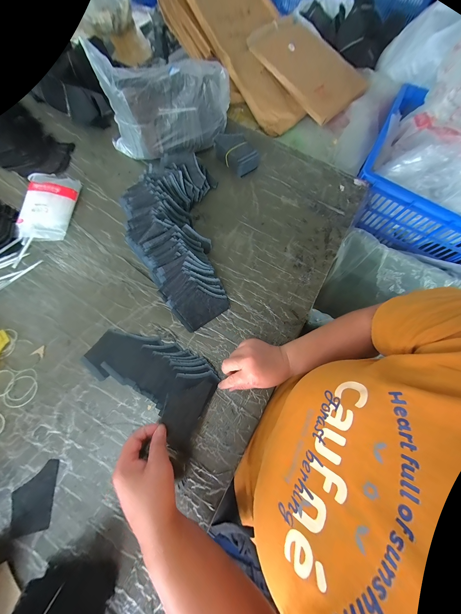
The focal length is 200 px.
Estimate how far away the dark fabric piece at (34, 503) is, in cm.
32.1
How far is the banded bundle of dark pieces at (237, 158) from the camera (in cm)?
54.0
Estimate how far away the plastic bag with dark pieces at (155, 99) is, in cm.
48.4
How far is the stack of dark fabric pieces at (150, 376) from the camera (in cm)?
38.0
